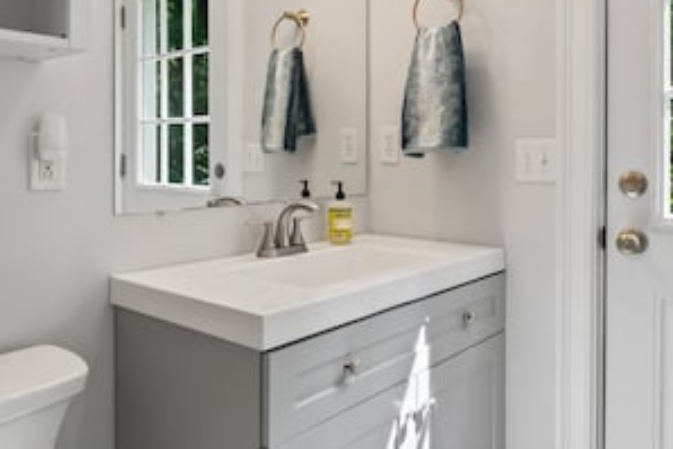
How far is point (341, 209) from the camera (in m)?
1.965
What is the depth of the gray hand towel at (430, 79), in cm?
185.7
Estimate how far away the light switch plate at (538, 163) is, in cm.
178.4
